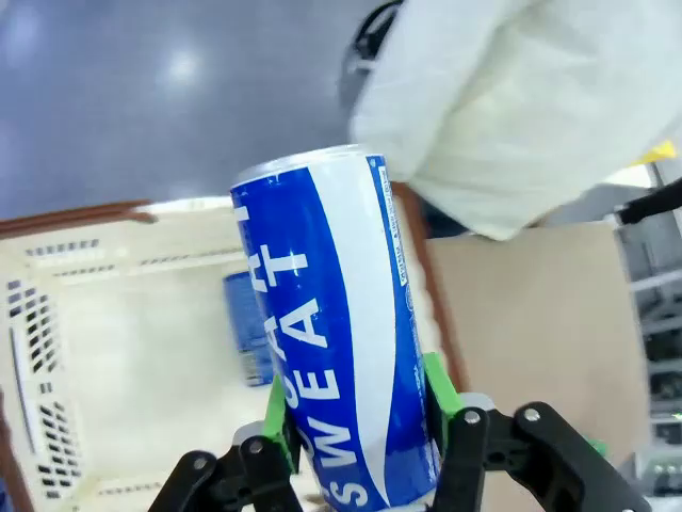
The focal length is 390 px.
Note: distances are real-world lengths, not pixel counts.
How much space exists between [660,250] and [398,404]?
3787 millimetres

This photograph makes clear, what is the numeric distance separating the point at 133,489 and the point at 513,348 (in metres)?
0.592

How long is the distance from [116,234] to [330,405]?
25.8 cm

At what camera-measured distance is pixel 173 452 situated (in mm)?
380

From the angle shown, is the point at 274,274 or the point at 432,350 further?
the point at 432,350

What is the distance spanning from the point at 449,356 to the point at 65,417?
390 mm

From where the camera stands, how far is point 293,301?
10.5cm

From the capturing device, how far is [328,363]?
10.6 centimetres

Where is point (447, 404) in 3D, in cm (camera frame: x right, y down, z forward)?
(3.2, 4.4, 11.0)

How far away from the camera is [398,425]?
110 mm

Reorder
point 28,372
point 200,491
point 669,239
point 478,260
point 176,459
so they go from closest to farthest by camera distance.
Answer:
point 200,491, point 28,372, point 176,459, point 478,260, point 669,239

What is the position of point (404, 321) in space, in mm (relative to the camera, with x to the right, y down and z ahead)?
(18, 17, 111)

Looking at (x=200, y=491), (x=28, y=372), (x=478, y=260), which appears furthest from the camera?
(x=478, y=260)

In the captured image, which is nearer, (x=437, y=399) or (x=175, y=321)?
(x=437, y=399)

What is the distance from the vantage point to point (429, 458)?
0.117m

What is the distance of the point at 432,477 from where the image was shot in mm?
118

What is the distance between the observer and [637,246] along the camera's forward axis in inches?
95.45

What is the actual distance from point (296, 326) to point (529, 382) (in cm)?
62.7

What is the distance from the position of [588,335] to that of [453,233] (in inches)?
15.69

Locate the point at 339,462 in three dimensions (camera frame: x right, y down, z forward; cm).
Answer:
(-0.1, 6.3, 11.1)

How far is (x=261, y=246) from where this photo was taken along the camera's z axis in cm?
10.6

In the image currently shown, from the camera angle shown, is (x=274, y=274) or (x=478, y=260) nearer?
(x=274, y=274)

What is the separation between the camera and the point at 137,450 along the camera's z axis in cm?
36.6
